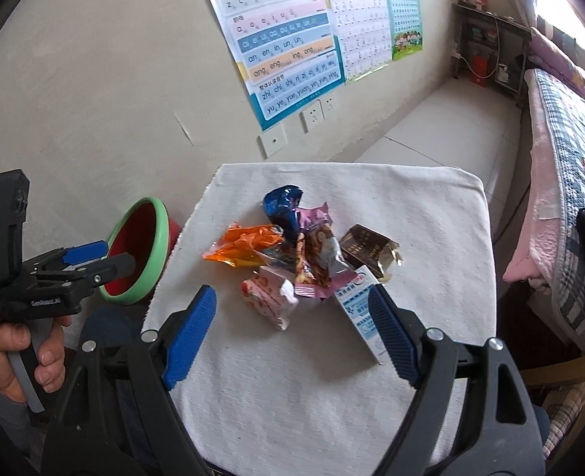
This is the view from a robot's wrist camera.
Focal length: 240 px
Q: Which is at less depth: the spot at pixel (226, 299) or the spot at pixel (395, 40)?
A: spot at pixel (226, 299)
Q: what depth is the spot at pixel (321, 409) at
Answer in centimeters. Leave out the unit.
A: 22.6
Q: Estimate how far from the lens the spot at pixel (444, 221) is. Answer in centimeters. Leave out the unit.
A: 30.6
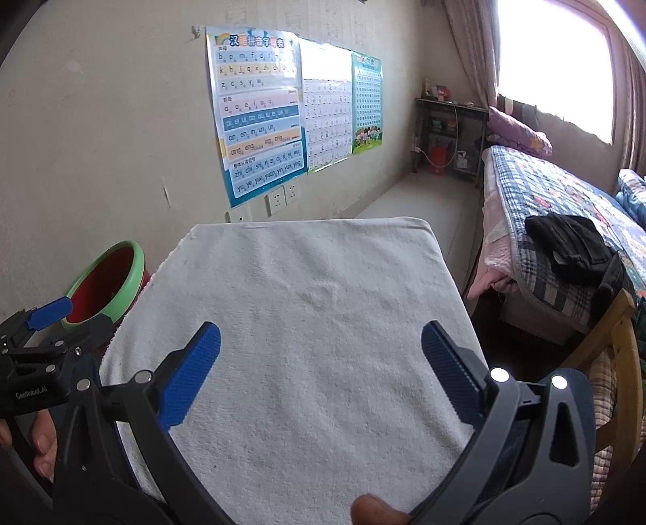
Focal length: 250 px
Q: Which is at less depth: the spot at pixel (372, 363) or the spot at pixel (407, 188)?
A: spot at pixel (372, 363)
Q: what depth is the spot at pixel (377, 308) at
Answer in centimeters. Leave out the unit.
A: 33.2
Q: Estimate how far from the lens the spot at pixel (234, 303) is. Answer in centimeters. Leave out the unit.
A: 35.0
